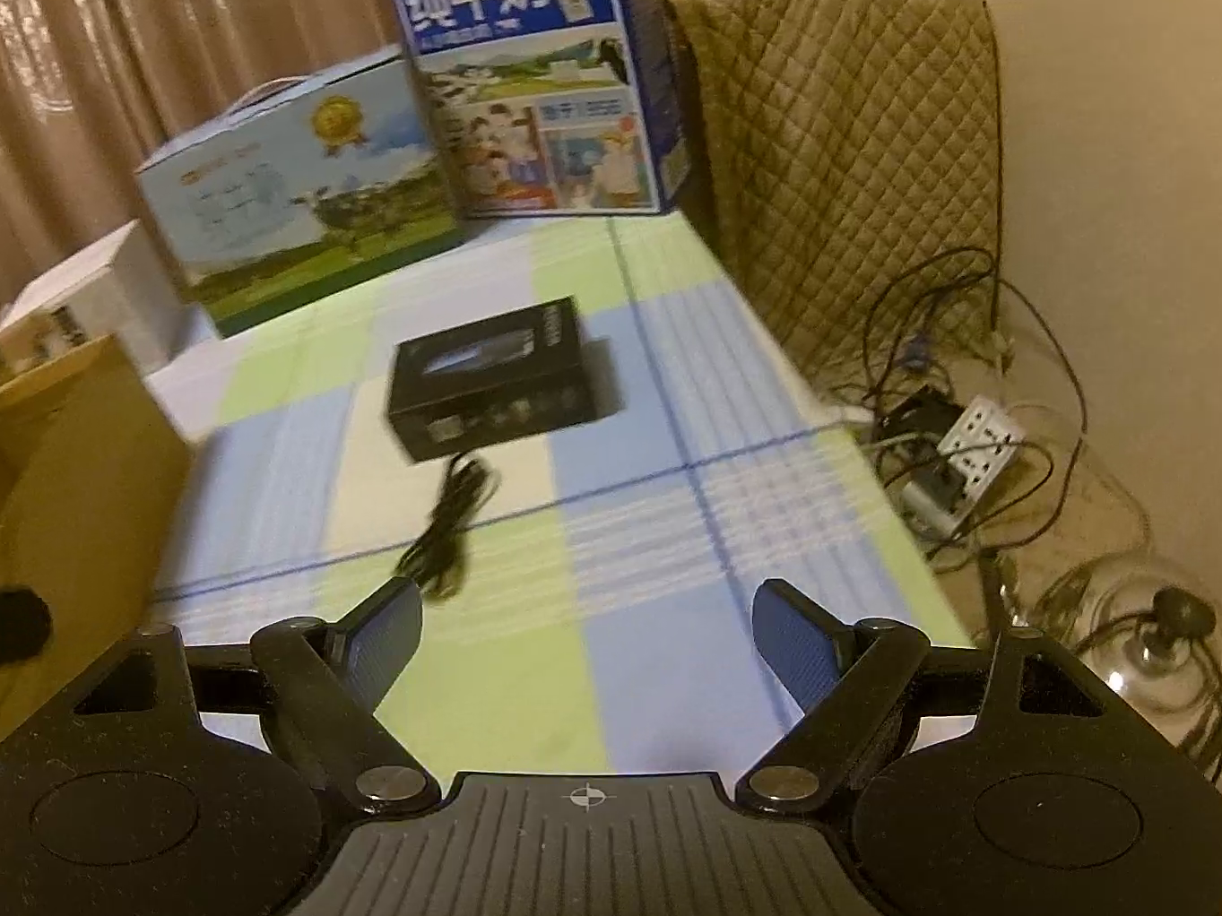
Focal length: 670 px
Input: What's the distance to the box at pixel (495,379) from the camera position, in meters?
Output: The camera is 0.390 m from the box at pixel (495,379).
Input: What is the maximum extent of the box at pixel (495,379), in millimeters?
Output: I'd put the box at pixel (495,379) at 127 mm.
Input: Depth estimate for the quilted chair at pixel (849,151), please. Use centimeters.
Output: Estimated at 66.2 cm.
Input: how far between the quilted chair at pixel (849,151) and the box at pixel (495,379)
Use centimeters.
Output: About 52.2 cm apart.
